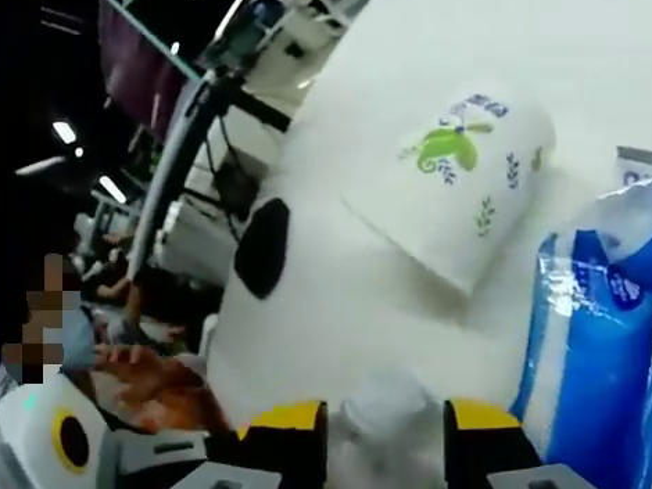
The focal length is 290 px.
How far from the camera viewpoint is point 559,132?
0.110 m

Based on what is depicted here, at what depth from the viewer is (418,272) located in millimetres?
153

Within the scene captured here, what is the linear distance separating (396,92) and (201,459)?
0.311 metres

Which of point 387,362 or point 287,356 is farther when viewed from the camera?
point 287,356

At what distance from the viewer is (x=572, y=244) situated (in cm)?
7.2

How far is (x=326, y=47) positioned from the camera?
3.145 m

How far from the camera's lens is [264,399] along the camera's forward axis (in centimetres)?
22.8

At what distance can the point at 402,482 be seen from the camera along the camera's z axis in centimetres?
10.8

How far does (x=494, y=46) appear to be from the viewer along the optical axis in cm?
16.5

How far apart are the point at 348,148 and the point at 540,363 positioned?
23.2 centimetres

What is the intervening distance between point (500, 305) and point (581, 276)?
4.6 cm

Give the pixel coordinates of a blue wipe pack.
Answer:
(640, 348)

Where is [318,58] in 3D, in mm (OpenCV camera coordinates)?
(-194, -2340, 3185)

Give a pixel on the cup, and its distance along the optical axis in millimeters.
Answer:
(459,189), 87 millimeters

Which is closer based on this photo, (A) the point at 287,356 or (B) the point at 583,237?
(B) the point at 583,237

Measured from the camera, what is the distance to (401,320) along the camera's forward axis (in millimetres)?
150

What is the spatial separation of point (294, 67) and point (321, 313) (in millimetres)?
4214

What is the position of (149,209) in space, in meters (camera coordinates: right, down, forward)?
(-0.199, -0.042, 0.284)

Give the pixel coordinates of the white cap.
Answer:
[384,403]
